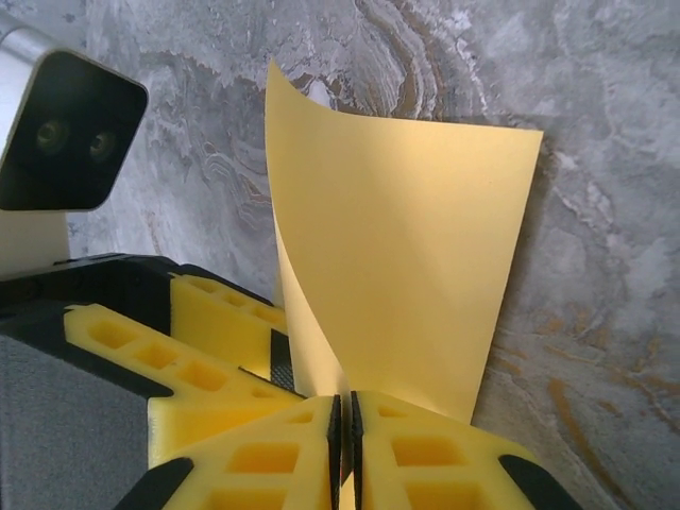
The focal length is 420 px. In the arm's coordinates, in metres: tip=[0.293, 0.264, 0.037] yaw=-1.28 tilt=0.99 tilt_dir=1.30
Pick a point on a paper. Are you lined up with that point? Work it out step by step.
Paper: pixel (404, 234)
Spot straight below the gripper: (351, 410)
Offset right in the picture ≈ 0.001 m
Offset up in the picture ≈ 0.041 m
Picture right, in the arm's axes = (cos(yaw), sin(yaw)) = (cos(-1.28), sin(-1.28)) = (0.287, -0.958)
Picture up, in the arm's axes = (-sin(yaw), cos(yaw)) = (0.958, 0.287)
Move = offset right × picture right + offset up × picture up = 0.001 × (0.287, -0.958) + 0.041 × (0.958, 0.287) = (0.040, 0.011) m
Target = tip + move = (0.293, 0.264) + (0.040, 0.011) = (0.333, 0.275) m
Length of the move = √(0.040² + 0.011²) = 0.041 m
Lined up (within 0.02 m)? 0.041 ≥ 0.02, so no
